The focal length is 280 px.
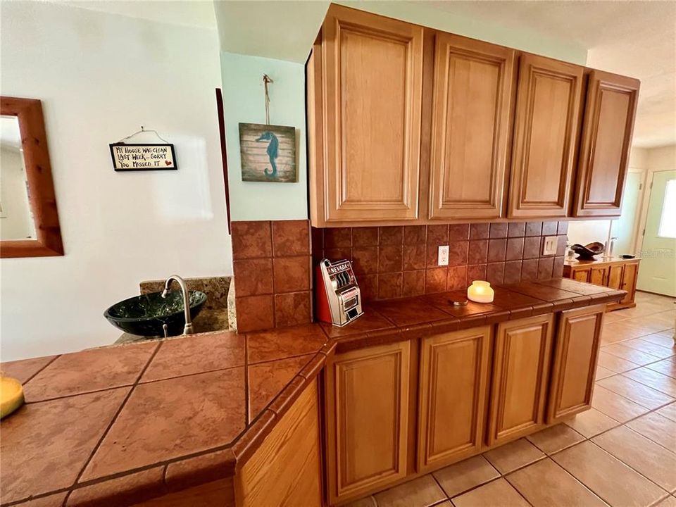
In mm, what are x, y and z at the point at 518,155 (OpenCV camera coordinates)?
(939, -511, 1440)

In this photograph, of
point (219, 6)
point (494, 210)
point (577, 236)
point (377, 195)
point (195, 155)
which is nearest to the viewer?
point (219, 6)

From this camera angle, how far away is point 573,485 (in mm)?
1463

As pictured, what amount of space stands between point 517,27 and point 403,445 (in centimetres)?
225

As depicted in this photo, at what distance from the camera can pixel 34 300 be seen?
166 centimetres

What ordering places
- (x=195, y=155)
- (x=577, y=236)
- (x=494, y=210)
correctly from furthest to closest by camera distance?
(x=577, y=236), (x=195, y=155), (x=494, y=210)

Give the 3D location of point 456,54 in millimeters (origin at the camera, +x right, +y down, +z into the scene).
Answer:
(535, -898, 1250)

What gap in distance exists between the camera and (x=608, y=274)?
3762 mm

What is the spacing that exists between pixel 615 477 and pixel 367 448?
1.42 meters

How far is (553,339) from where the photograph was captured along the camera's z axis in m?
1.61

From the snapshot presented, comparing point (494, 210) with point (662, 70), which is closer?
point (494, 210)

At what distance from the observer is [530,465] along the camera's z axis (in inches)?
62.1

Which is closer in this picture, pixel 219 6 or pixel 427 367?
pixel 219 6

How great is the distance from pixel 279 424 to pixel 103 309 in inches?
64.3

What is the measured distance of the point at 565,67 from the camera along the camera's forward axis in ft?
4.80

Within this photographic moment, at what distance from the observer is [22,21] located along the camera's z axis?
1.45 m

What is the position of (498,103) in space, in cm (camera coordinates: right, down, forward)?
(79, -73, 136)

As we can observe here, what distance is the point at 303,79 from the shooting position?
1.12 metres

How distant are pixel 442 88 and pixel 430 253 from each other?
2.82 feet

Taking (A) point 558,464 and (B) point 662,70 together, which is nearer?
(A) point 558,464

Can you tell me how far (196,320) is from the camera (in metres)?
1.65

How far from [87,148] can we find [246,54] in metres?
1.27

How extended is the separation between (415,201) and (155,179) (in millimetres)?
1581
